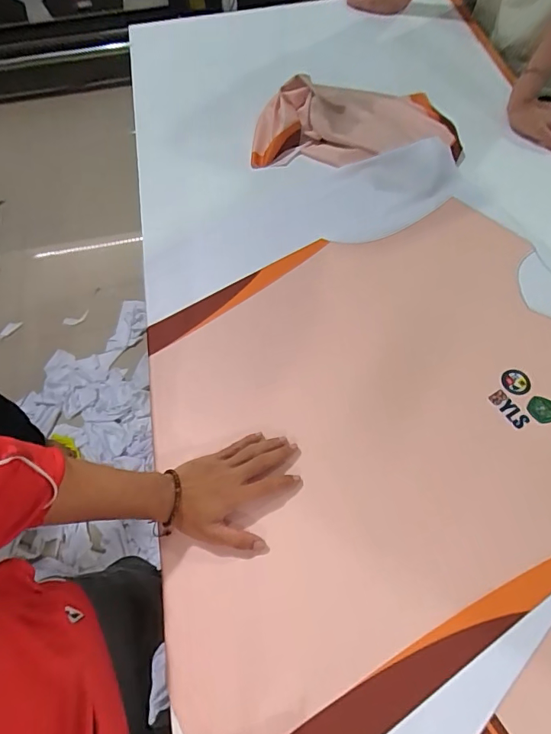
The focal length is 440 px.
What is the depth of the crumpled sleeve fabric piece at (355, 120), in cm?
83.4
